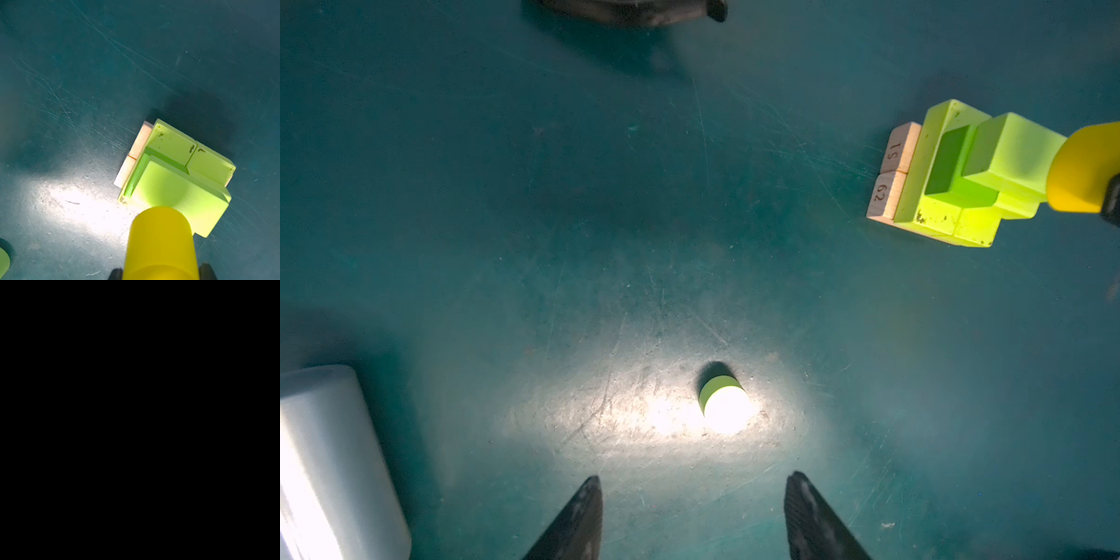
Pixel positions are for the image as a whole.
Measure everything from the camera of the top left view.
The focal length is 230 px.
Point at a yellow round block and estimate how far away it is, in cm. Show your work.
Pixel: (161, 243)
Opposite edges: (124, 266), (197, 266)
Span in pixels = 197 − 124 = 73 px
Physical span ≈ 2.7 cm
Distance from the camera = focal length × physical span ÷ span in pixels = 230 × 2.7 ÷ 73 = 8.5 cm
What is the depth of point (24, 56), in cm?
16.5
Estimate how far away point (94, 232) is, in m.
0.201
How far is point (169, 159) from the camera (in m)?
0.147
